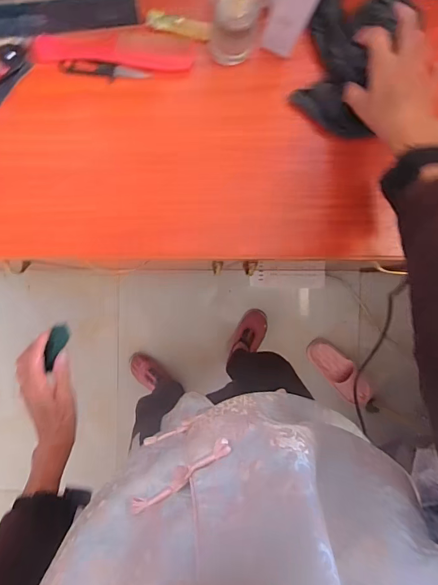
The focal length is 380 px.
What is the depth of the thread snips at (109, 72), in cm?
48.3
